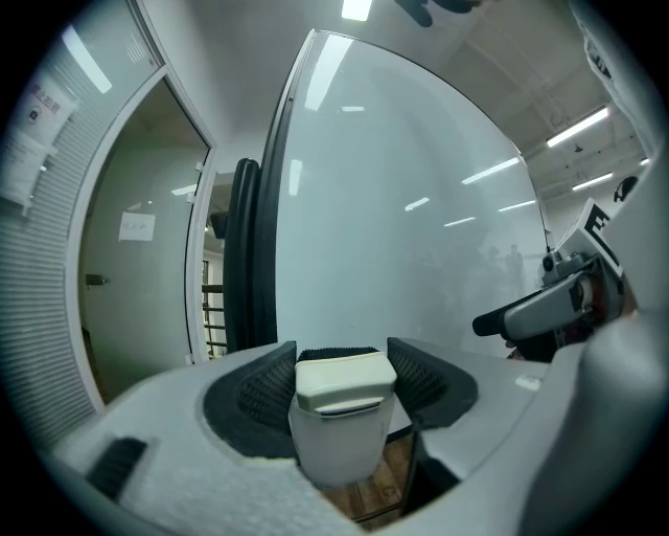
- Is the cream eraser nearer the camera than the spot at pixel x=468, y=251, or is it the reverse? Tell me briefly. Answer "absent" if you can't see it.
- The cream eraser is in front.
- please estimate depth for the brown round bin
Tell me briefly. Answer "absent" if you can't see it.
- absent
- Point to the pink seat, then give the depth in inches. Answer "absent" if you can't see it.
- absent
